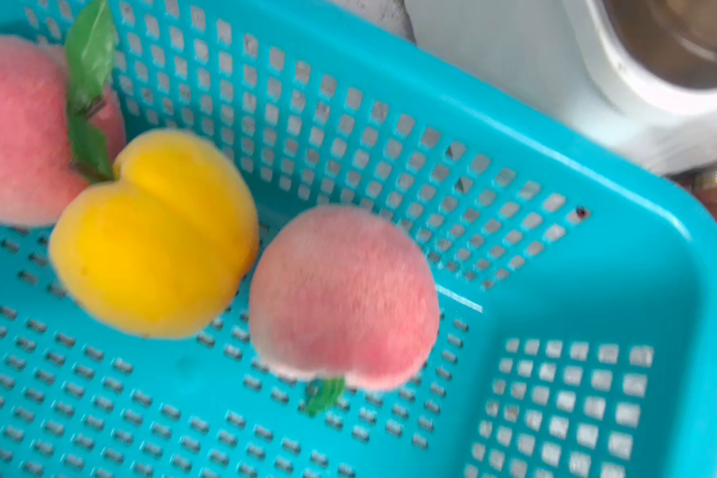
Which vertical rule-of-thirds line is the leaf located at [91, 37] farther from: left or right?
right
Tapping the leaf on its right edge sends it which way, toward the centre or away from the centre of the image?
away from the centre
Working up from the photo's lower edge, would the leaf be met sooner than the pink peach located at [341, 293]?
no
